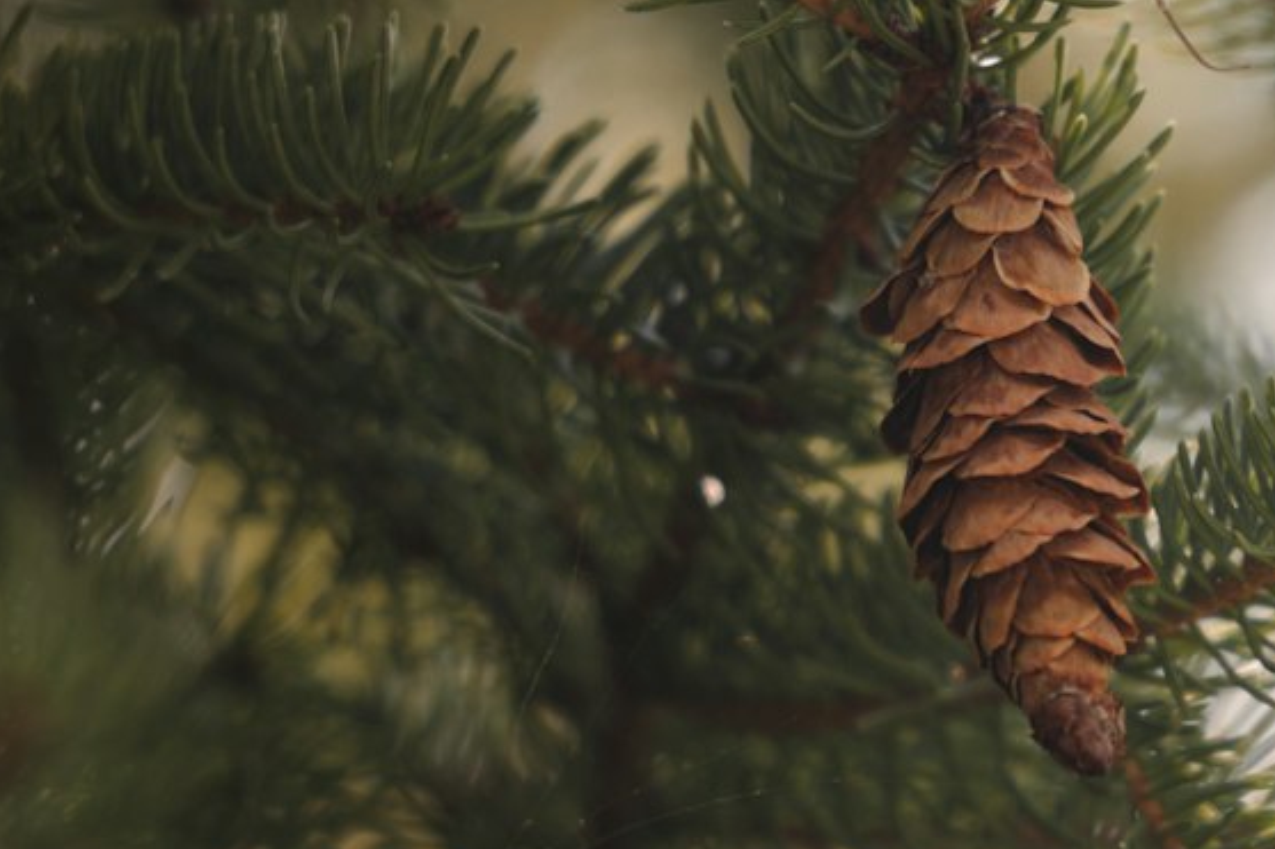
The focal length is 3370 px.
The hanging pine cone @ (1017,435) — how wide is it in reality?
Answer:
Around 0.019m, I'd say.
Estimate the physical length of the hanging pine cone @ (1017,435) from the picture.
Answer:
I'd put the hanging pine cone @ (1017,435) at 0.057m.
